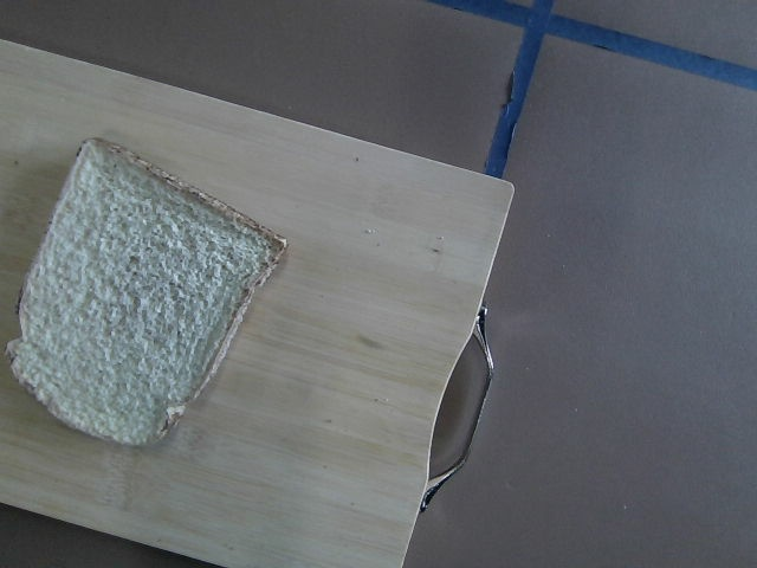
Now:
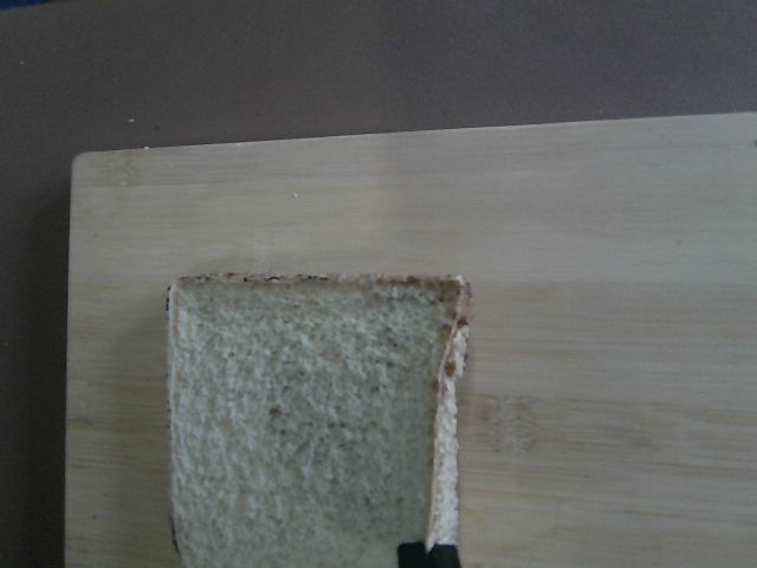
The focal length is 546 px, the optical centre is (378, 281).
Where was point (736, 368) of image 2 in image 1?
[310, 291]
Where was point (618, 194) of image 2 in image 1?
[276, 171]
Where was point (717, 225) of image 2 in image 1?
[325, 206]
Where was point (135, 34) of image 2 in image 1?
out of view
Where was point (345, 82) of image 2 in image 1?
[131, 35]
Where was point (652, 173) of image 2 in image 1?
[299, 164]
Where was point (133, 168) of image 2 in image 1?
out of view
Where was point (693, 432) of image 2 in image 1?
[278, 321]
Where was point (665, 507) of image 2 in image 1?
[251, 359]
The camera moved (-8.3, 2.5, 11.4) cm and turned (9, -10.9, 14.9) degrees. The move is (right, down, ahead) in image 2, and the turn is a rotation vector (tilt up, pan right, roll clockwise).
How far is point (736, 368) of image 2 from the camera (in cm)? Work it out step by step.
Match in image 1: (310, 291)
Lens distortion: small
With the camera's turn undone = (310, 291) rotated by (-9, 10.9, -14.9) degrees = (429, 381)
Parallax in x = 429 - 736 = -307 px
Pixels from centre = 429 - 378 = 51 px
Depth = (focal length · move right - pixels from centre · move ahead) / parallax = (546 · (-8.3) - 51 · 11.4) / (-307) = (-4531.8 - 581.4) / (-307) = -5113.2 / (-307) = 16.7 cm
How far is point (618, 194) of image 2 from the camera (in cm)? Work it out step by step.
Match in image 1: (276, 171)
Lens distortion: small
With the camera's turn undone = (276, 171) rotated by (-9, 10.9, -14.9) degrees = (368, 274)
Parallax in x = 368 - 618 = -250 px
Pixels from centre = 368 - 378 = -10 px
Depth = (focal length · move right - pixels from centre · move ahead) / parallax = (546 · (-8.3) - (-10) · 11.4) / (-250) = (-4531.8 - (-114)) / (-250) = -4417.8 / (-250) = 17.7 cm
